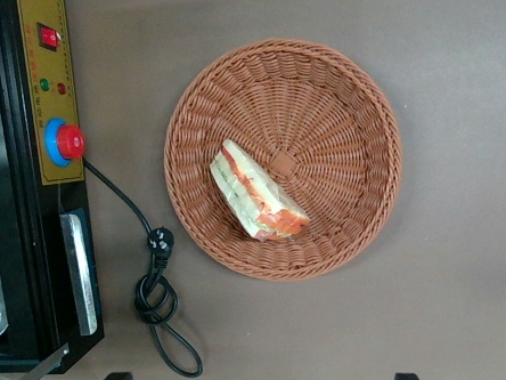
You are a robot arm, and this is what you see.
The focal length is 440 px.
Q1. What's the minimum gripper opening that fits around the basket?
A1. ~11 in

